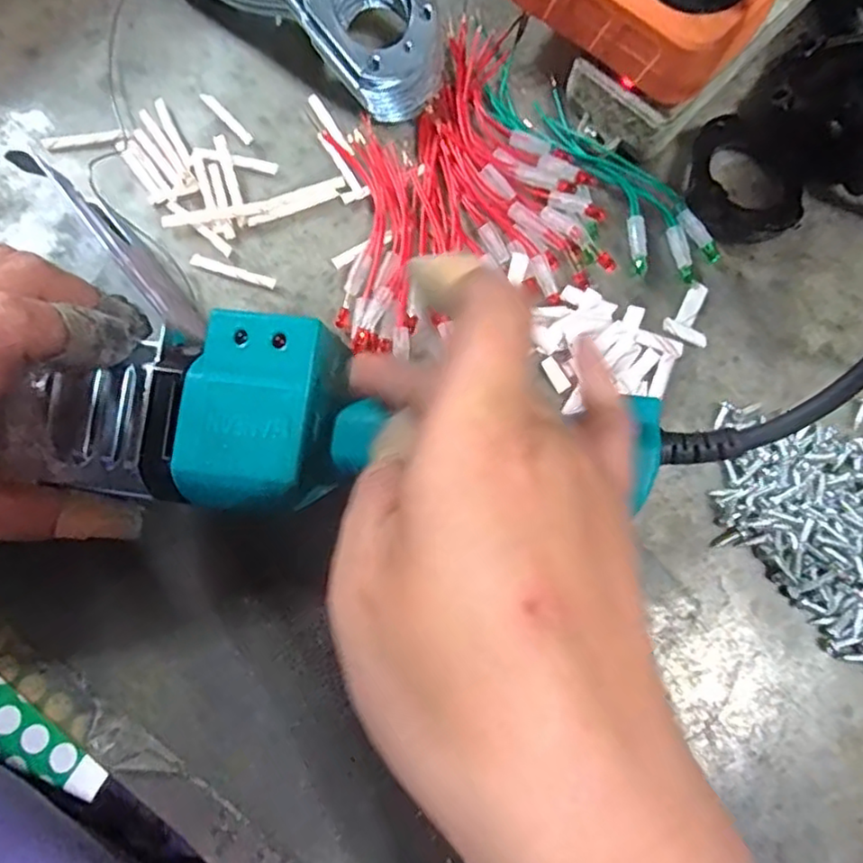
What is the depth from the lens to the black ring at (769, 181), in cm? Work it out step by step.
Edges: (736, 114), (736, 244)
Physical span across the line of sight ≈ 5.8 cm
Span in pixels = 244 - 114 = 130 px
Focal length ≈ 650 px
Distance from the camera = focal length · physical span / span in pixels = 650 · 5.8 / 130 = 29.0 cm
